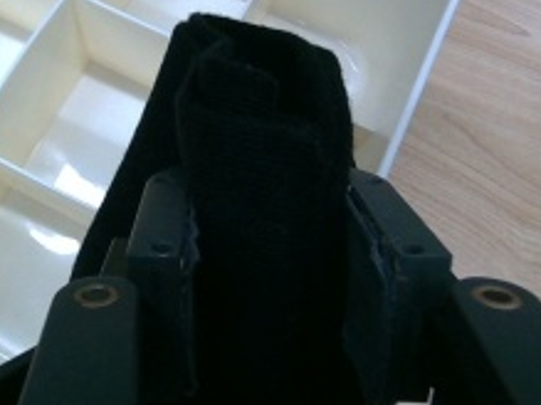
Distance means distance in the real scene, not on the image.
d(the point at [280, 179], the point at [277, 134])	0.7 cm.
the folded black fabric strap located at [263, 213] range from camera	8.2 cm.
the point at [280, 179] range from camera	8.0 cm.
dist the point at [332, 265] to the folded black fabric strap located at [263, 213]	1.6 cm.
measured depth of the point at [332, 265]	9.0 cm.
